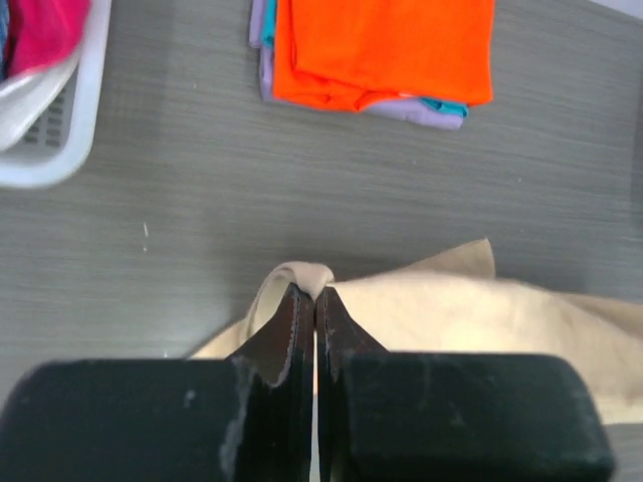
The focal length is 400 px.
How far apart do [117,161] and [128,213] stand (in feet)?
0.158

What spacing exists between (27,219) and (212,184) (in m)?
0.157

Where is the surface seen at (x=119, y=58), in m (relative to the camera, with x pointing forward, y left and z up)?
(0.355, 0.185, 0.168)

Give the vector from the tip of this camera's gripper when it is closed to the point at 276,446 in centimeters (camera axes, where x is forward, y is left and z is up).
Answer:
(-9.4, 0.3, -1.1)

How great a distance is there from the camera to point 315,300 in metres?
0.119

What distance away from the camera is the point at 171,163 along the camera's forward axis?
14.51 inches

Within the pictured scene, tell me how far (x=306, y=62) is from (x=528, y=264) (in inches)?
14.45

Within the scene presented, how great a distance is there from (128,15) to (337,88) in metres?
0.203

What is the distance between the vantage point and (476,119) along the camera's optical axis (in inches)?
18.86

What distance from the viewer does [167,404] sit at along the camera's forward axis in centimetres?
3.1

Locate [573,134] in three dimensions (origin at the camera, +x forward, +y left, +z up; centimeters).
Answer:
(52.9, -34.0, 14.8)

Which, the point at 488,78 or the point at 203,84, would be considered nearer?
the point at 203,84

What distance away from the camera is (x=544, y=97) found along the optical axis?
20.22 inches

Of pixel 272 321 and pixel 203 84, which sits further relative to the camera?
pixel 203 84

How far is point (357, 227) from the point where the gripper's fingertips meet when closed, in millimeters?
283

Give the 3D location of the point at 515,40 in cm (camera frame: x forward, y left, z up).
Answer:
(50.1, -24.8, 26.0)

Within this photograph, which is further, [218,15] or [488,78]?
[488,78]

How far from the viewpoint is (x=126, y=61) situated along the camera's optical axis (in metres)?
0.357

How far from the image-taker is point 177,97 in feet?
1.216

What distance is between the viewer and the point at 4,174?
241 mm

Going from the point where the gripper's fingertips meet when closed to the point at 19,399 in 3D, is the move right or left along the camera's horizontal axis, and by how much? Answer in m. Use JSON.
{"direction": "left", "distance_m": 0.022}

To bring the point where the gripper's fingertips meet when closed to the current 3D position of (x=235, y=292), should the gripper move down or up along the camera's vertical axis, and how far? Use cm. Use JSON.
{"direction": "down", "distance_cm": 3.0}

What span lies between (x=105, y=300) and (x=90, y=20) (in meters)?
0.223

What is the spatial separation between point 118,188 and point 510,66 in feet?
1.578

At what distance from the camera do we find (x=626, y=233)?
558 mm

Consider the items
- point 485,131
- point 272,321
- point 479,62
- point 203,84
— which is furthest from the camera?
point 485,131

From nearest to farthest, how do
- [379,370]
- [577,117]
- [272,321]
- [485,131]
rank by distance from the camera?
[379,370] → [272,321] → [485,131] → [577,117]
